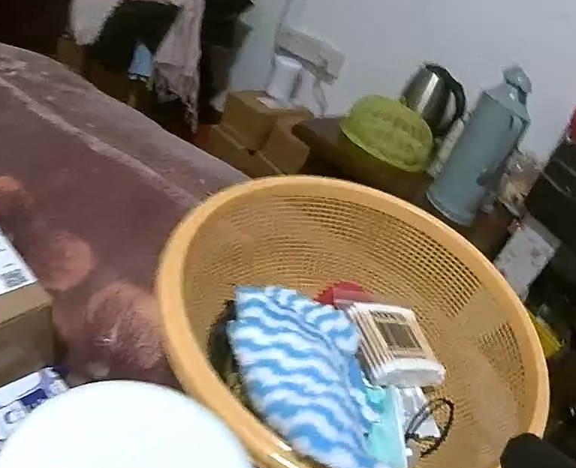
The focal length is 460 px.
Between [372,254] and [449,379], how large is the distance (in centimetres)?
12.6

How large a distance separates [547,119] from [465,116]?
248 millimetres

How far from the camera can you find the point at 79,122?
22.14 inches

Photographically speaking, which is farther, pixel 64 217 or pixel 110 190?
pixel 110 190

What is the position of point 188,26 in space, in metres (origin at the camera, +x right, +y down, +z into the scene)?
(-0.276, -0.679, 1.364)

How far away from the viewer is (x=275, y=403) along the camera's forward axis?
20.4 cm

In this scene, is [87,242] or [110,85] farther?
[110,85]

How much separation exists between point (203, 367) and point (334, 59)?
4.871 ft

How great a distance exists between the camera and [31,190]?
1.418 ft

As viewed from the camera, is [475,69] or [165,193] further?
[475,69]

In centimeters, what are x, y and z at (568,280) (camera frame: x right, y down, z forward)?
(64.6, 6.2, 91.9)

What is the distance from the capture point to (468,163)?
3.023ft

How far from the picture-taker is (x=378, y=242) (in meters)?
0.406

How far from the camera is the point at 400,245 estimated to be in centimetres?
40.2

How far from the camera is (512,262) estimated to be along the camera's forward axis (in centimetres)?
84.3

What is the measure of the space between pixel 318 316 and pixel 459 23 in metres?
1.280

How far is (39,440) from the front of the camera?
0.419 ft

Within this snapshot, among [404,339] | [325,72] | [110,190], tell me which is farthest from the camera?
[325,72]

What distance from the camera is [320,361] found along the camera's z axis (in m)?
0.232

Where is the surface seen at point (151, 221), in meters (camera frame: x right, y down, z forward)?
(-0.130, -0.014, 0.436)

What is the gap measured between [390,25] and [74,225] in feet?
4.214

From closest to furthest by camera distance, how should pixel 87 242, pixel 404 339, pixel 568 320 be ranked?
pixel 404 339
pixel 87 242
pixel 568 320

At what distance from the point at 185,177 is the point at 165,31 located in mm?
1123
